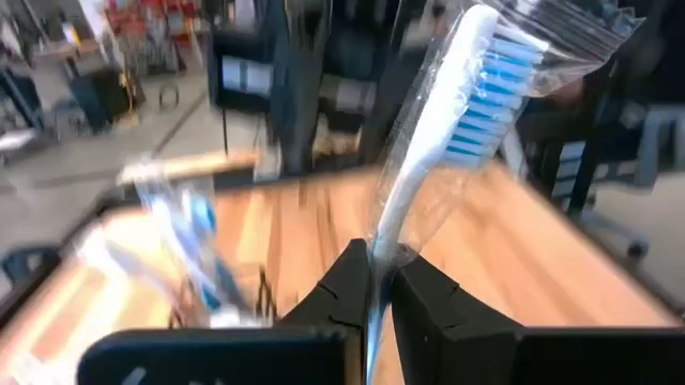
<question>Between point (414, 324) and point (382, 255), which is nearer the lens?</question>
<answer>Going with point (414, 324).</answer>
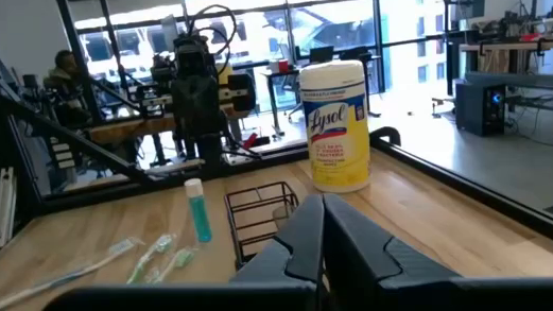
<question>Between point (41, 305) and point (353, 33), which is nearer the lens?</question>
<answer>Going with point (41, 305).</answer>
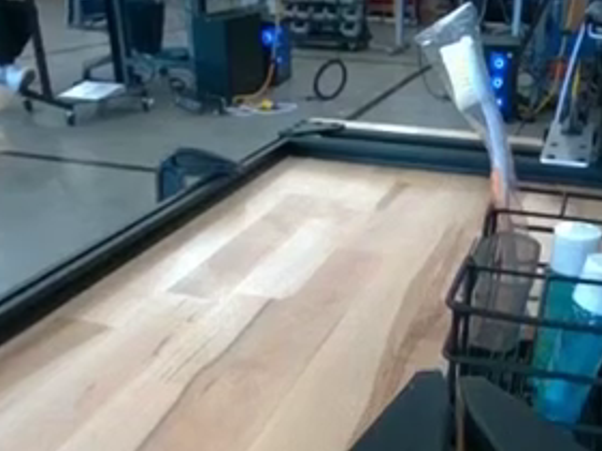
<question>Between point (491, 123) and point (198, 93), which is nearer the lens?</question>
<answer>Going with point (491, 123).</answer>
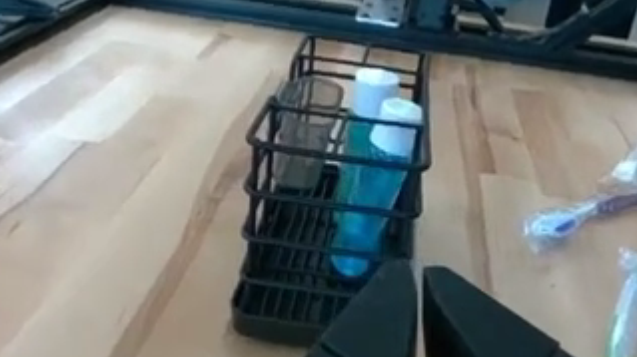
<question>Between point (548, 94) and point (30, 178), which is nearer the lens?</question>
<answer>Going with point (30, 178).</answer>
